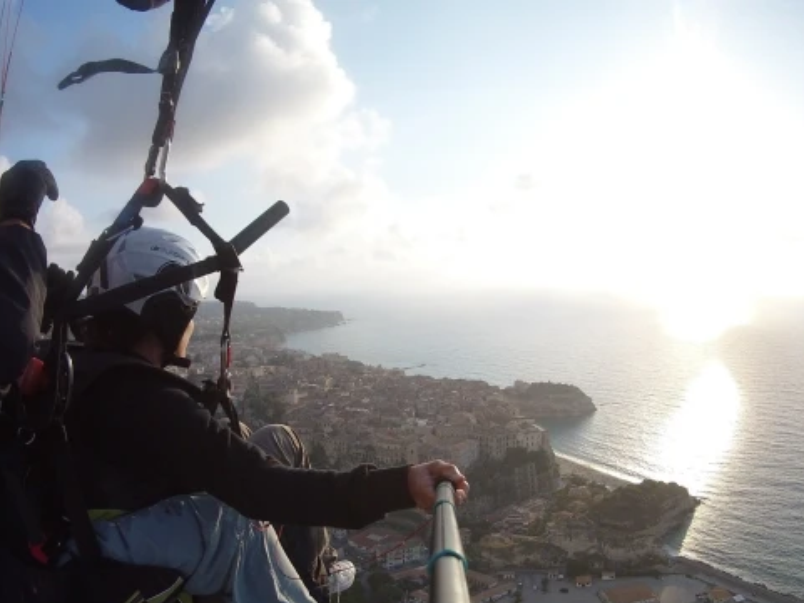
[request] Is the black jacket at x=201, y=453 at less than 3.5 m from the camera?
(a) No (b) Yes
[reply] b
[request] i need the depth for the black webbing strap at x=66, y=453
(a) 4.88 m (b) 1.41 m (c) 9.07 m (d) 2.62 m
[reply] b
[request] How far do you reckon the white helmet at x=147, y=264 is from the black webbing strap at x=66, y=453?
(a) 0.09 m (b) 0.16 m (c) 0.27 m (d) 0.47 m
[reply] d
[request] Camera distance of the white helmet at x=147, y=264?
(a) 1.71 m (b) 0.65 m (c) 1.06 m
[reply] a
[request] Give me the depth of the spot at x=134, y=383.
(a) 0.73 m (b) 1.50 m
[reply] b
